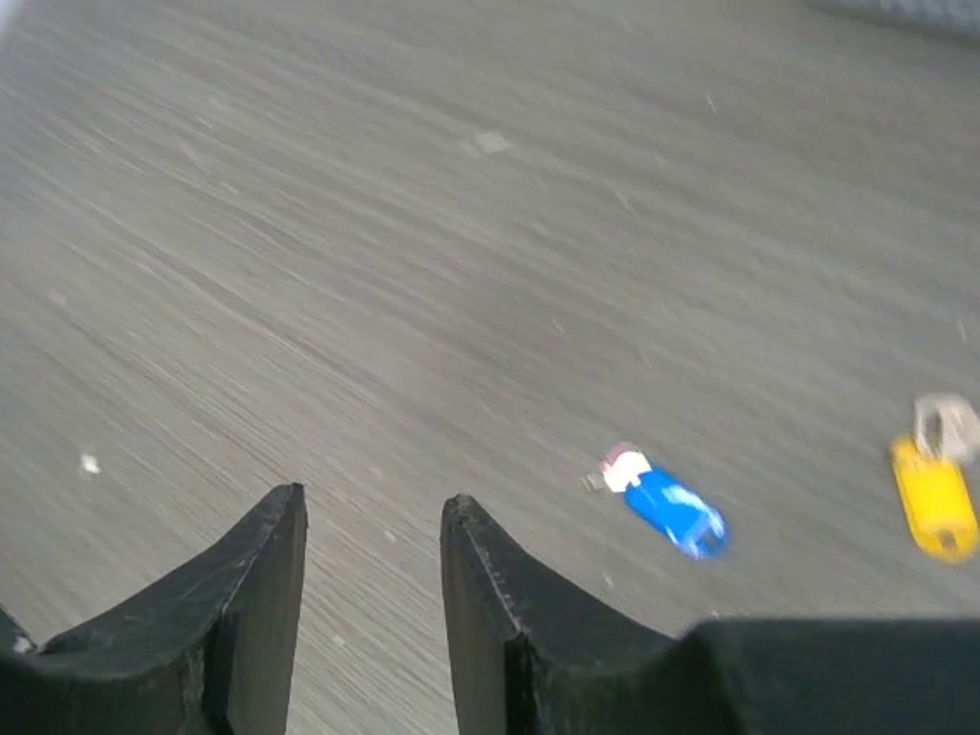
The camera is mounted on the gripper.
**Question:** If this photo were flipped top-to-bottom, would the tiny yellow-tagged key at <936, 497> be to the right or left of the tiny blue-tagged key at <670, 507>?
**Answer:** right

**Question:** To start with the rightmost of the two items in the image, which should the arm pick up, the tiny yellow-tagged key at <936, 497> or the tiny blue-tagged key at <670, 507>?
**Answer:** the tiny yellow-tagged key

